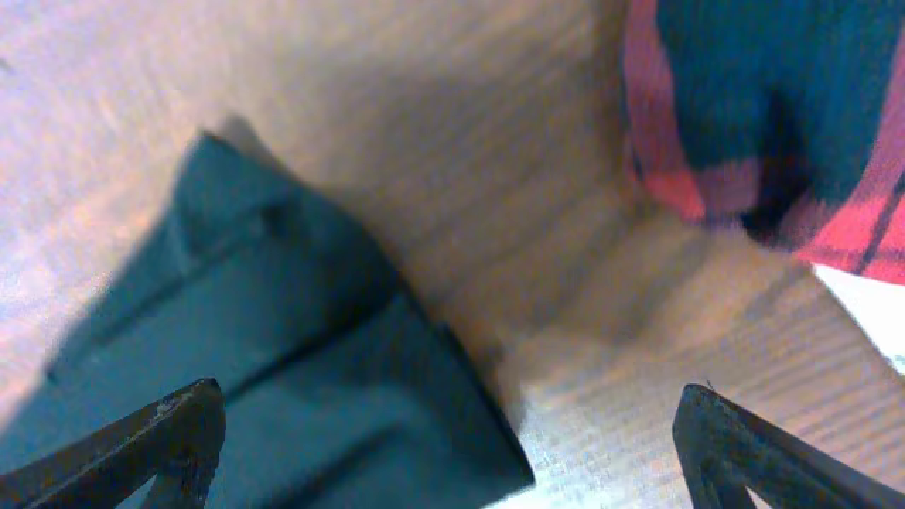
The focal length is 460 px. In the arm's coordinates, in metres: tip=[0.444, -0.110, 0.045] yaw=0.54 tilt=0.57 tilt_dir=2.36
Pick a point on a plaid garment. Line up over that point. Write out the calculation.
Plaid garment: at (765, 78)
Where the gripper would land: (474, 382)
Gap right in the image ~ 0.067 m
Gap up in the image ~ 0.071 m
Image right, in the arm's axes = (cos(yaw), sin(yaw)) = (cos(0.54), sin(0.54)) = (0.858, 0.514)
Image up, in the arm's axes = (-sin(yaw), cos(yaw)) = (-0.514, 0.858)
Move = gap right * image right + gap up * image up = 0.067 * (0.858, 0.514) + 0.071 * (-0.514, 0.858) = (0.021, 0.095) m
Target = tip + move = (0.444, -0.110) + (0.021, 0.095) = (0.465, -0.015) m
Distance to move = sqrt(0.021**2 + 0.095**2) = 0.097 m
Lined up already (within 0.02 m)? 0.097 >= 0.02, so no
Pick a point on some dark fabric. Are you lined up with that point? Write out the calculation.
Dark fabric: at (259, 301)
Where the gripper would land: (474, 382)
Gap right in the image ~ -0.075 m
Gap up in the image ~ 0.025 m
Image right, in the arm's axes = (cos(yaw), sin(yaw)) = (cos(0.54), sin(0.54)) = (0.858, 0.514)
Image up, in the arm's axes = (-sin(yaw), cos(yaw)) = (-0.514, 0.858)
Move = gap right * image right + gap up * image up = -0.075 * (0.858, 0.514) + 0.025 * (-0.514, 0.858) = (-0.077, -0.017) m
Target = tip + move = (0.444, -0.110) + (-0.077, -0.017) = (0.367, -0.127) m
Distance to move = sqrt((-0.077)**2 + (-0.017)**2) = 0.079 m
Lined up (within 0.02 m)? 0.079 >= 0.02, so no
